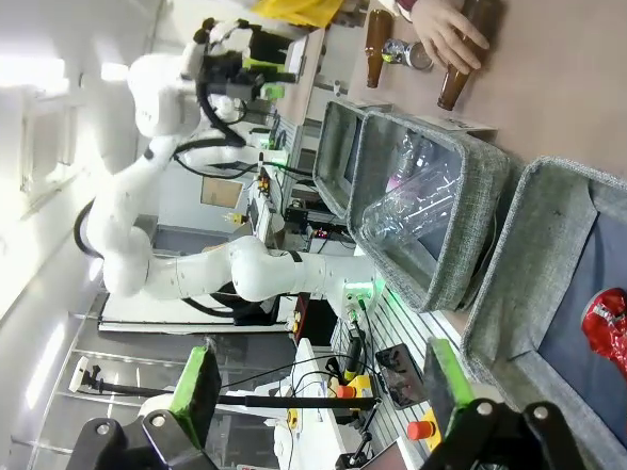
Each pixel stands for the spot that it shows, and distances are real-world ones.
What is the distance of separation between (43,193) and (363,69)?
9.042ft

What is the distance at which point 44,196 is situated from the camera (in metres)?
2.548

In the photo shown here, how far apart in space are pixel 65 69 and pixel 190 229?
115.06 inches

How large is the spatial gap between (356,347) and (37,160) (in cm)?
270.5

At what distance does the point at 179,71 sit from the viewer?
2.163 feet

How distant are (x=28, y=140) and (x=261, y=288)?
2.343m

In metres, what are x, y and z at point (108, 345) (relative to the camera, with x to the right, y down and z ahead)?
(-2.061, 1.096, 3.392)

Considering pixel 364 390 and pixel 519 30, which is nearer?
pixel 519 30

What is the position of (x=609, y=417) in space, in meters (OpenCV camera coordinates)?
(0.266, 0.160, 0.244)

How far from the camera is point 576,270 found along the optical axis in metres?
0.321

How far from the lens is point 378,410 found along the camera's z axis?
2.839ft

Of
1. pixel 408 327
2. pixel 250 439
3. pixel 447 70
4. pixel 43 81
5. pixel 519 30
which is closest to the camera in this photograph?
pixel 519 30

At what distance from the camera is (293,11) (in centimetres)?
212.6

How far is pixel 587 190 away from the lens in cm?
30.4

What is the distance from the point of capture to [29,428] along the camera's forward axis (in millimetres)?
2230

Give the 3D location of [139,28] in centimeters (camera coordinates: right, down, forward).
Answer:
(-216.4, -260.9, 401.9)

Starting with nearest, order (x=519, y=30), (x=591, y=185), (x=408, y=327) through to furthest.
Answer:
1. (x=591, y=185)
2. (x=519, y=30)
3. (x=408, y=327)

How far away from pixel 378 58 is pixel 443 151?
355 millimetres

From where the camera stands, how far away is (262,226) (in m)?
2.707

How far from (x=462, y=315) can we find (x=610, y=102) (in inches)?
13.09

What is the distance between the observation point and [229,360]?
12.227ft

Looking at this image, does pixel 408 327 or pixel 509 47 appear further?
pixel 408 327

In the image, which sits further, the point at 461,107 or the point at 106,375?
the point at 106,375
